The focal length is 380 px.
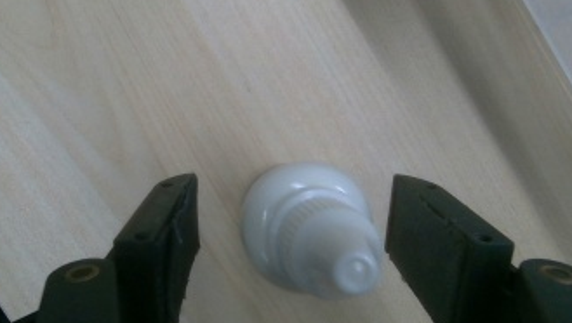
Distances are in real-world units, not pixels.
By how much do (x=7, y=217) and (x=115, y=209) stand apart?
0.04 m

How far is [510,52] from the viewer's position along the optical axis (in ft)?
0.48

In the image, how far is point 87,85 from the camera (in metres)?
0.13

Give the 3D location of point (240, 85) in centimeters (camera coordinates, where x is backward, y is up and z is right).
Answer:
(-13.3, 2.6, -1.6)

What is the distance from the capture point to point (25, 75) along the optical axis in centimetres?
12.3

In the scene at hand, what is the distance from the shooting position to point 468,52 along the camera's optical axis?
0.474 feet

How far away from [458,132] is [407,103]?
0.02 metres

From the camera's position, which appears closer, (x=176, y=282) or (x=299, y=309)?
(x=176, y=282)

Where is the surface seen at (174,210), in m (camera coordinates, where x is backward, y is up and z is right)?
(-0.080, -0.011, -0.024)

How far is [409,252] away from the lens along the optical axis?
0.09 meters

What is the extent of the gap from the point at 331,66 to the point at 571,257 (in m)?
0.12

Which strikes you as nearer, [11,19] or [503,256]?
[503,256]

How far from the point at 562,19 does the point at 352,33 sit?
3.14 inches

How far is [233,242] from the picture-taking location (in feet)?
0.43

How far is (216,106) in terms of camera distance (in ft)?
0.43

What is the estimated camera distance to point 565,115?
15.0 cm

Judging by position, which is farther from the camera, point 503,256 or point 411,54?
point 411,54
